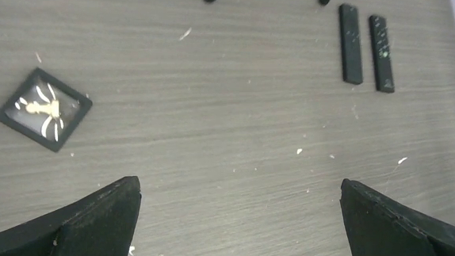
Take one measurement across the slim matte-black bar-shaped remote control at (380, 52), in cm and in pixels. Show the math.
Actual span ≈ 15.5 cm
Opposite edges: (376, 15), (385, 92)
Span in pixels = sqrt((385 - 376)^2 + (92 - 15)^2) = 78 px
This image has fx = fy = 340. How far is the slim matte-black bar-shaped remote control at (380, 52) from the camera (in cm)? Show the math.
Distance from the camera = focal length * actual span / span in pixels = 340 * 15.5 / 78 = 67.6 cm
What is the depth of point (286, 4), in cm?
57.7
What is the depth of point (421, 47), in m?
0.724
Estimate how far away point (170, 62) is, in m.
0.465
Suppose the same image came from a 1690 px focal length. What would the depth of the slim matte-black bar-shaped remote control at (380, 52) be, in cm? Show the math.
Distance from the camera = focal length * actual span / span in pixels = 1690 * 15.5 / 78 = 335.8 cm
